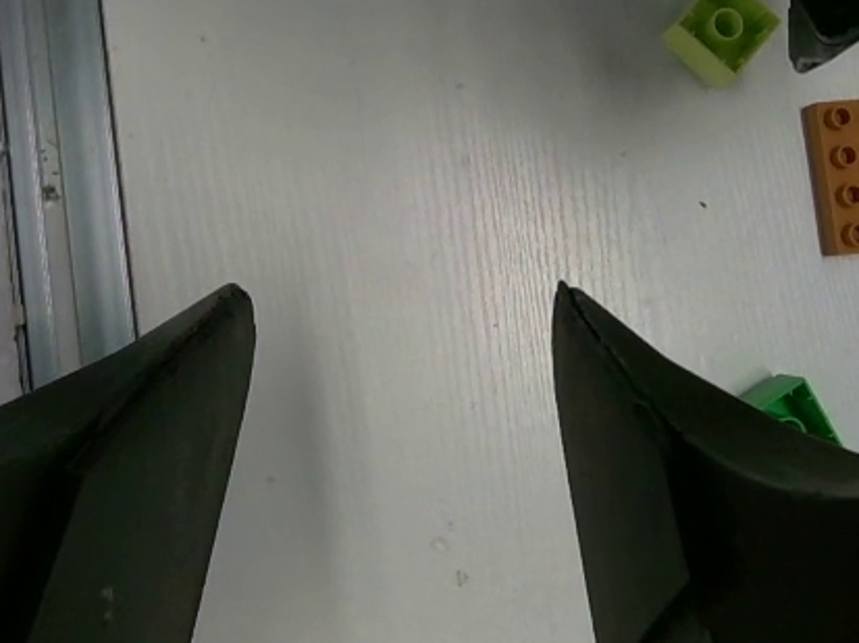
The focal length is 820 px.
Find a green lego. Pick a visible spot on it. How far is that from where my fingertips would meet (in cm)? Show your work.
Where the fingertips would meet: pixel (400, 307), depth ≈ 14.9 cm
Green lego: pixel (729, 26), depth ≈ 32.5 cm
Forward = object depth - fingertip depth = 32.5 - 14.9 = 17.6 cm
Right of the fingertips ≈ 12.4 cm
Down from the fingertips ≈ -9.3 cm
Distance = √(forward² + right² + down²) = √(17.6² + 12.4² + (-9.3)²) = 23.5 cm
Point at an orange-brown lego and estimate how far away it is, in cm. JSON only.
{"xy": [853, 161], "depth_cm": 32.9}
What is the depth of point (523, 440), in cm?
31.5
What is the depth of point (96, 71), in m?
0.314
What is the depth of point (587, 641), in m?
0.309
